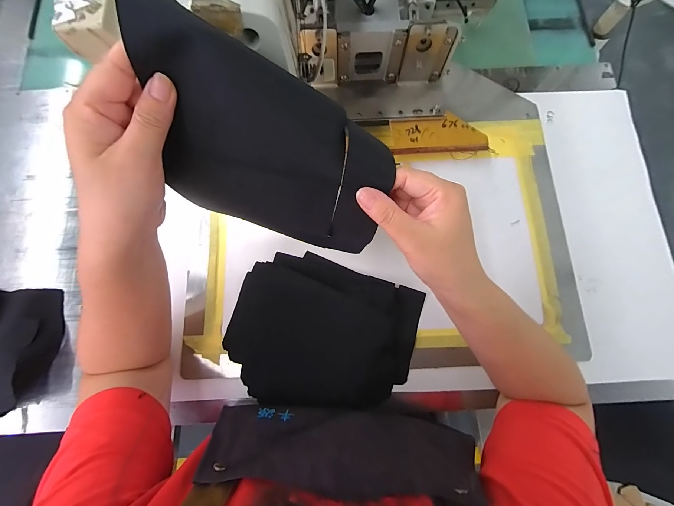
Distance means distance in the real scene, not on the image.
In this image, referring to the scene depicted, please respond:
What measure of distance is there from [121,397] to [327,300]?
0.241 m

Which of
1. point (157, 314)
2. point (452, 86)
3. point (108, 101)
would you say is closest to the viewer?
point (108, 101)

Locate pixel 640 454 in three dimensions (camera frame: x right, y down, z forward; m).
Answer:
(0.566, 0.375, 0.536)

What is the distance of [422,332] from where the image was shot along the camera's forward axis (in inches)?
15.30

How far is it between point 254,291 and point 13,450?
0.331 metres

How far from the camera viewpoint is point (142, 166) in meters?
0.177

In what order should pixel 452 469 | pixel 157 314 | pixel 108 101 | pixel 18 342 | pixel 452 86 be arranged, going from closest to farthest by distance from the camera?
pixel 108 101
pixel 452 469
pixel 157 314
pixel 18 342
pixel 452 86

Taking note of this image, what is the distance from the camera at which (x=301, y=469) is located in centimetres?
25.3

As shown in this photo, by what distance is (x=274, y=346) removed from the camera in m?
0.388

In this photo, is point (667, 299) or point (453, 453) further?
point (667, 299)

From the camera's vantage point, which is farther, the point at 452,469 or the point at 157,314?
the point at 157,314

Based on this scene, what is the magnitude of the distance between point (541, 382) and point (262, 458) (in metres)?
0.267

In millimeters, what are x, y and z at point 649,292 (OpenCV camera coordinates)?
(426, 54, 392)

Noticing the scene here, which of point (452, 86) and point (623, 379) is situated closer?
point (623, 379)

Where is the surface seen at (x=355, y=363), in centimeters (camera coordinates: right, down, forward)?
(2.4, 14.5, 38.0)

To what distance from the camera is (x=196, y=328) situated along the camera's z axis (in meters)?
0.389

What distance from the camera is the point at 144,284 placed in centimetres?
24.9

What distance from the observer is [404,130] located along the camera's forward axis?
0.425 meters

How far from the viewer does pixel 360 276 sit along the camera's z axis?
399 mm

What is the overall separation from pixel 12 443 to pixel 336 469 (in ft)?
1.290

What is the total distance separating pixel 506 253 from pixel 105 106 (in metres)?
0.461

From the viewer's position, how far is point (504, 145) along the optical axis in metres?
0.442

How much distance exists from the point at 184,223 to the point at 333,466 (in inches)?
13.82
